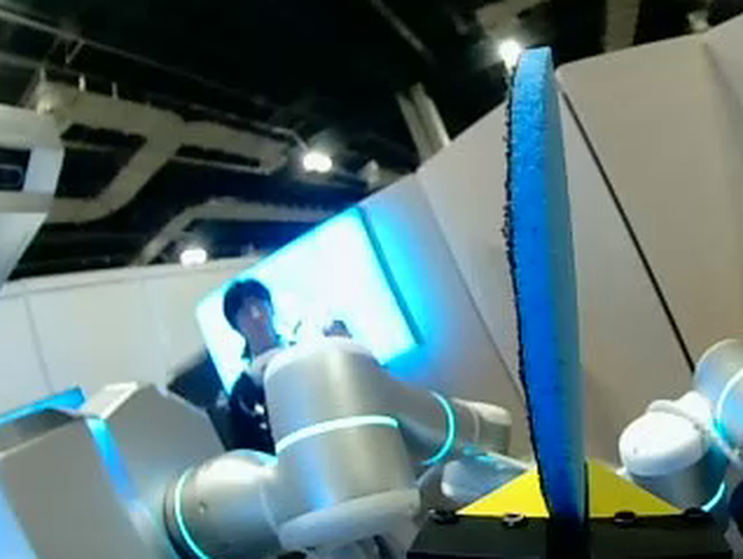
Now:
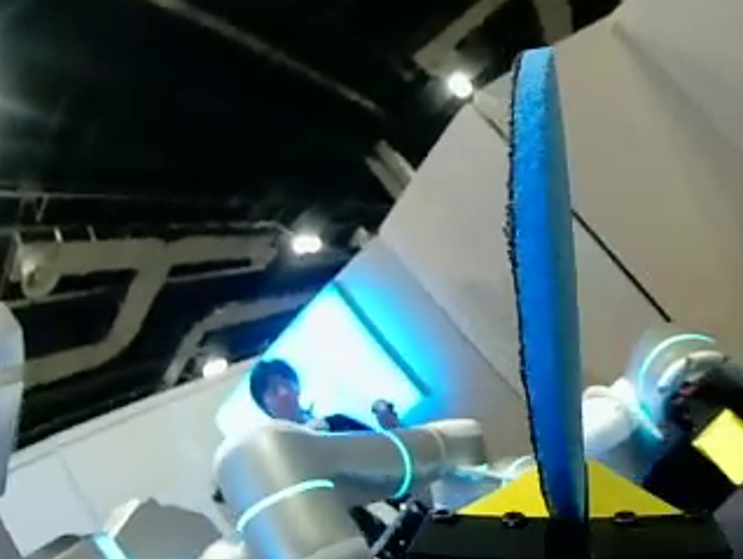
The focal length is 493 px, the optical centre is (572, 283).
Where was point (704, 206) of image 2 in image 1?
[739, 241]
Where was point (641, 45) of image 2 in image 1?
[726, 73]
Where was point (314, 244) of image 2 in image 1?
[323, 164]
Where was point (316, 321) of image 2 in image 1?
[329, 240]
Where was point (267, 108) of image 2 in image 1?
[324, 19]
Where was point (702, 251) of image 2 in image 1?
[726, 283]
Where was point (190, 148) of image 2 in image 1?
[237, 36]
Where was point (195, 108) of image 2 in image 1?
out of view
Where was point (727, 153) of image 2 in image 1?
out of view
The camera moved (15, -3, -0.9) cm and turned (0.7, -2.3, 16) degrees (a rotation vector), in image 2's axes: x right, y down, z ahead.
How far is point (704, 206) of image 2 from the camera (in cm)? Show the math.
Match in image 1: (739, 241)
Lens distortion: too large to triangulate
Depth by eye ≈ 181.0 cm
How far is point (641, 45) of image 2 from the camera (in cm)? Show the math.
Match in image 1: (726, 73)
Lens distortion: too large to triangulate
Depth by eye ≈ 186.2 cm
